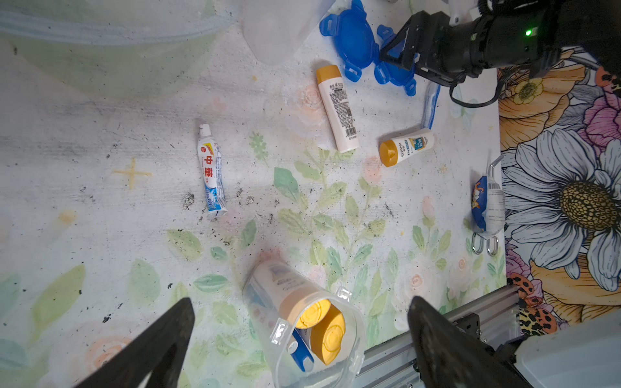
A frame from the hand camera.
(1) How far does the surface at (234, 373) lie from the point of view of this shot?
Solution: 265 millimetres
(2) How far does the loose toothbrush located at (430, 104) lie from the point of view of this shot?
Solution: 437 millimetres
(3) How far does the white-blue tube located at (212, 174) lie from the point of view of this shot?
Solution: 245 millimetres
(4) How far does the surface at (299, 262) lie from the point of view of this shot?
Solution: 308 millimetres
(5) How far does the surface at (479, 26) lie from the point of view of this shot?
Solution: 273 millimetres
